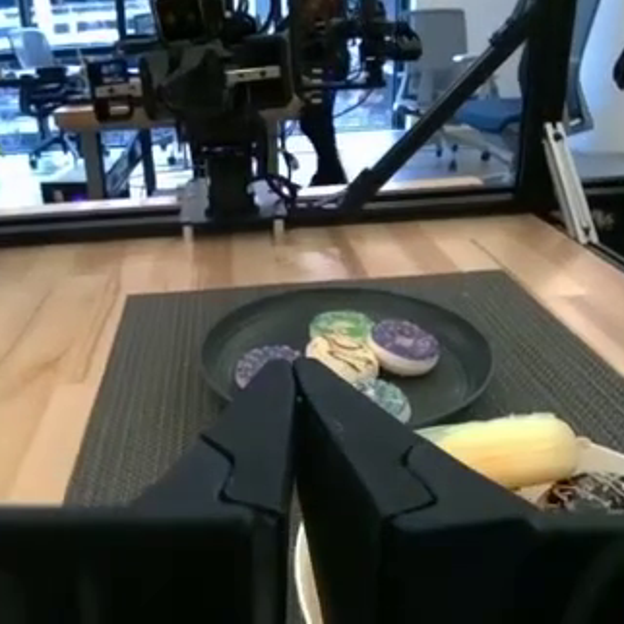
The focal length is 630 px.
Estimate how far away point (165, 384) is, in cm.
44.8
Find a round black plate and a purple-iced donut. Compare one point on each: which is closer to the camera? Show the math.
Round black plate: pixel (266, 322), depth ~ 49.1 cm
Purple-iced donut: pixel (404, 343), depth ~ 43.0 cm
Compare the depths: 43.0 < 49.1
Answer: purple-iced donut
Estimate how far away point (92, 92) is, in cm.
58.6
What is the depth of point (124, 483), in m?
0.353
